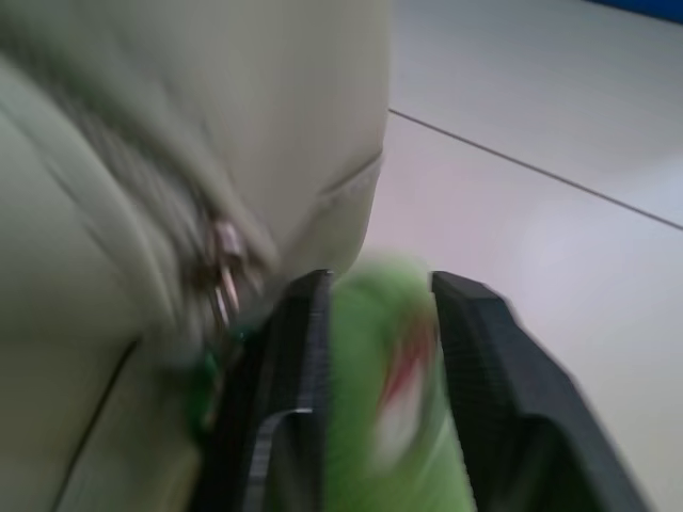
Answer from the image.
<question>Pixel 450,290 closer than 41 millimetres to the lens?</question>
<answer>No.</answer>
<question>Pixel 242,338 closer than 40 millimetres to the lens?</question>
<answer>No.</answer>
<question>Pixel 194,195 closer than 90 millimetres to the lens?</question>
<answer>Yes.</answer>
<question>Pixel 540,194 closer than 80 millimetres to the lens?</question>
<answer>No.</answer>
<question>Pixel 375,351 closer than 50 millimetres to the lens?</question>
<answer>No.</answer>
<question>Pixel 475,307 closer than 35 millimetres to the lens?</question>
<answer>No.</answer>
